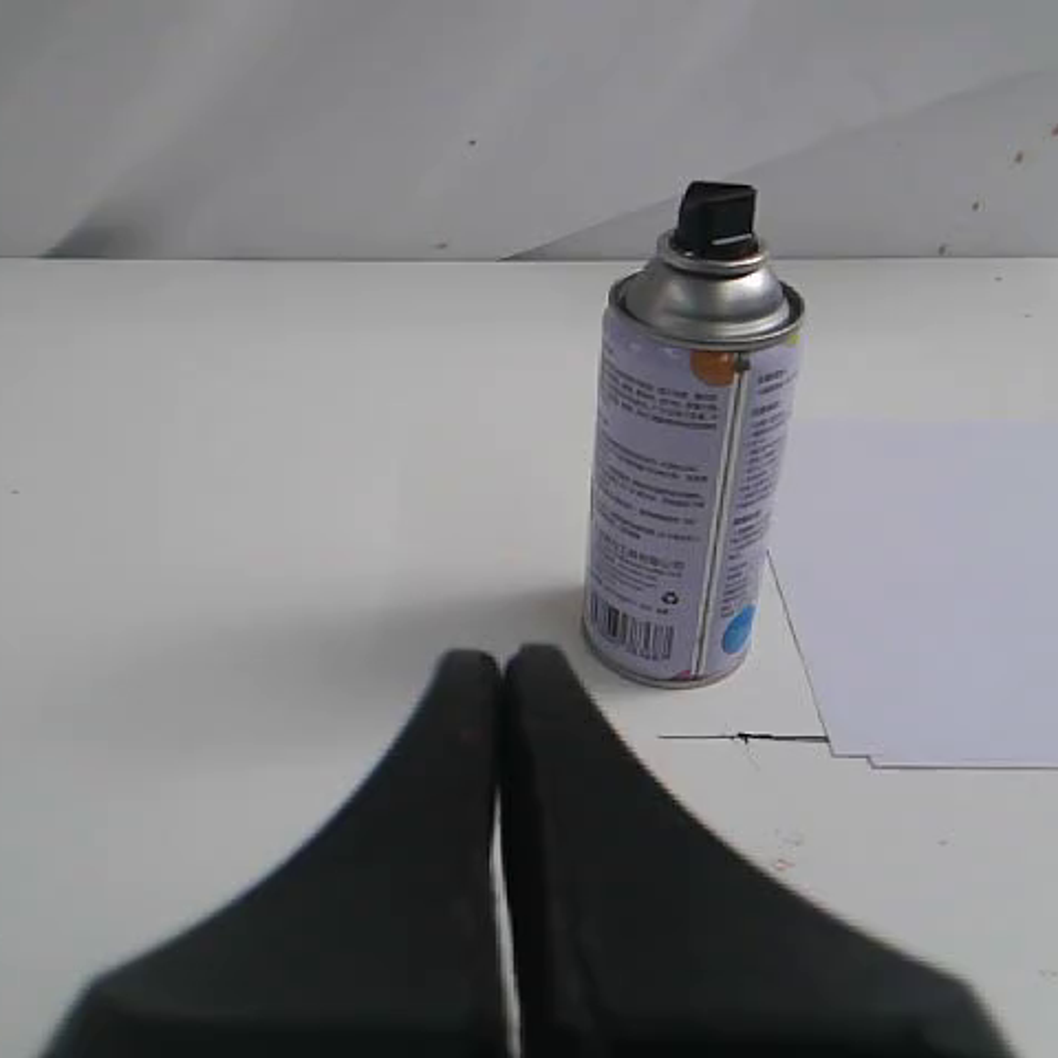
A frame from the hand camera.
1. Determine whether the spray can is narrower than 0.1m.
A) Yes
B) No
A
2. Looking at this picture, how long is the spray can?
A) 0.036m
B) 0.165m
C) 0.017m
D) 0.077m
B
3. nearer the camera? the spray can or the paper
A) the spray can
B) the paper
A
